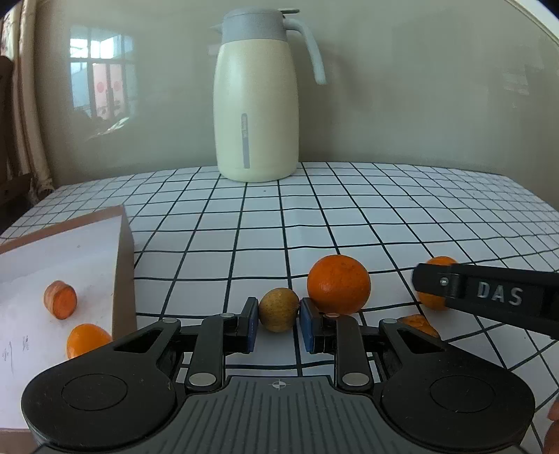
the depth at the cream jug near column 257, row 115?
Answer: The depth is 12.9 in.
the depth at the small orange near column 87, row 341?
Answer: The depth is 4.3 in.
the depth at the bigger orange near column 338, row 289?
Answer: The depth is 5.9 in.
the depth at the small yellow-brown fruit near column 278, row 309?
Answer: The depth is 5.5 in.
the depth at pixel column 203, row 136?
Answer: The depth is 18.4 in.
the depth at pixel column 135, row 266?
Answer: The depth is 8.6 in.
